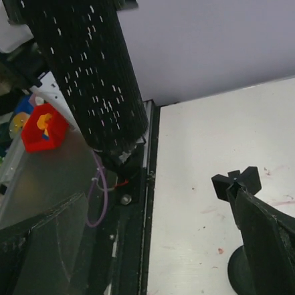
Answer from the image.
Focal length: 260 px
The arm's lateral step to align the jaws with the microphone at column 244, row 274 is 14.3 cm to the right.
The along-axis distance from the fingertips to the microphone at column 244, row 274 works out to 7.3 cm.
